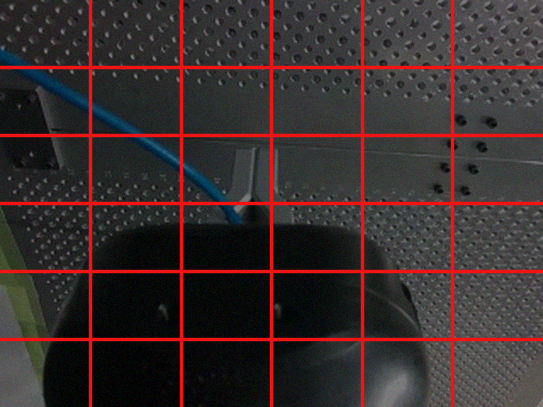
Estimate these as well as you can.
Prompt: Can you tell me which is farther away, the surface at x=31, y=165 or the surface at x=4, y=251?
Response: The surface at x=4, y=251.

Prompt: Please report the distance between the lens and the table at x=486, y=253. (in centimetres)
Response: Roughly 63.3 cm.

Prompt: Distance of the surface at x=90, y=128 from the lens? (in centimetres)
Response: Roughly 53.9 cm.

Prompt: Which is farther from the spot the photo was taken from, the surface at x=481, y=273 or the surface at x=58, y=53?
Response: The surface at x=481, y=273.

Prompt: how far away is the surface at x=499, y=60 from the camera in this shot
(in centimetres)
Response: Roughly 46.0 cm.

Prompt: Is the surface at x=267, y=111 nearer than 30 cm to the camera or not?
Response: Nope.

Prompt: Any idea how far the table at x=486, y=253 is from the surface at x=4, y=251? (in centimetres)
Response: Roughly 60.8 cm.

